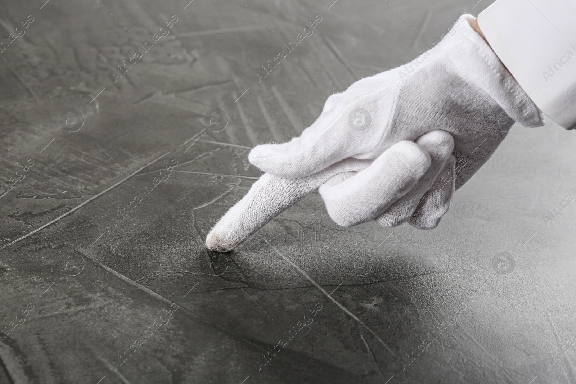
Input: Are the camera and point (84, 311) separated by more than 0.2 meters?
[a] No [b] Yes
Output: b
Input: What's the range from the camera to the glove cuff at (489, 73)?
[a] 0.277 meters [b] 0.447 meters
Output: b
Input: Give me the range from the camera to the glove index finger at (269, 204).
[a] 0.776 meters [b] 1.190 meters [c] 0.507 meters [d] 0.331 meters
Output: c
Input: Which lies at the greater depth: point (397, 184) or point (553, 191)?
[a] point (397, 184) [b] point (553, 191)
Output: b
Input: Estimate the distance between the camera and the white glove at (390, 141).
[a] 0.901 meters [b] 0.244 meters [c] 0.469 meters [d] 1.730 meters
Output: c
